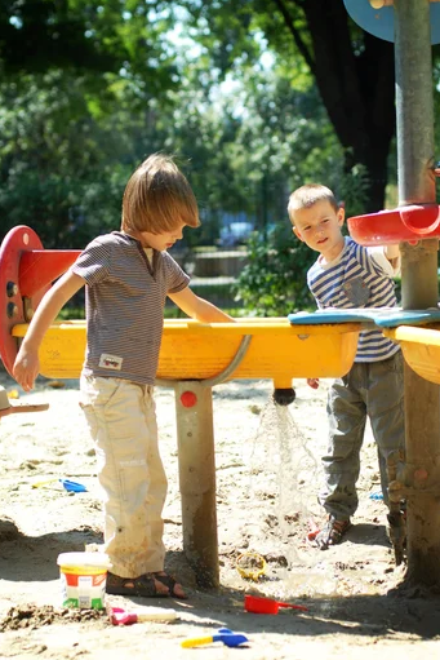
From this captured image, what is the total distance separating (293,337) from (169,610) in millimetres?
877

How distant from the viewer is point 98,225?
11.4 metres

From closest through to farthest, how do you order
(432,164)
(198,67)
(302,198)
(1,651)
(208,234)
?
(1,651) → (432,164) → (302,198) → (208,234) → (198,67)

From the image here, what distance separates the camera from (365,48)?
11.3m

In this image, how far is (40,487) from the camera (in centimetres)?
417

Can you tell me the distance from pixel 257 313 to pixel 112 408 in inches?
272

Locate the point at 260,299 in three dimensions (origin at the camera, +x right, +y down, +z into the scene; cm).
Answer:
(40, -31, 978)

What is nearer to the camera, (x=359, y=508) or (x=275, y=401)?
(x=275, y=401)

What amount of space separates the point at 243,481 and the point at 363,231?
5.60 feet

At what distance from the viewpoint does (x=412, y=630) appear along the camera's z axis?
2632 mm

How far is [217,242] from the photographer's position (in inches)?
594

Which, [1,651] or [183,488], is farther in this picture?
[183,488]

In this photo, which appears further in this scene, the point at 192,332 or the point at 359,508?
the point at 359,508

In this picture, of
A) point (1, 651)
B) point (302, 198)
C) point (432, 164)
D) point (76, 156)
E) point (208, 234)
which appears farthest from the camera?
point (76, 156)

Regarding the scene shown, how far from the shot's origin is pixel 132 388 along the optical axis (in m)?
2.81

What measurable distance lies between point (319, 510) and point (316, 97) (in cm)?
3501

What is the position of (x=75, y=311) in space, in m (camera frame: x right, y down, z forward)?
(-1.68, -0.21, 11.27)

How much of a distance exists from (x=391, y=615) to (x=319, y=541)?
0.77 metres

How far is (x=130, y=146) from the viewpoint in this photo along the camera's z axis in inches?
1769

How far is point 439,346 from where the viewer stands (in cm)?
233

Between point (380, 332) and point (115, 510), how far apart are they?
123 cm

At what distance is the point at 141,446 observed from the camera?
283 cm

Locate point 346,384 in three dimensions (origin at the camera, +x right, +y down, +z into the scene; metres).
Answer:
(0.47, 0.20, 3.59)
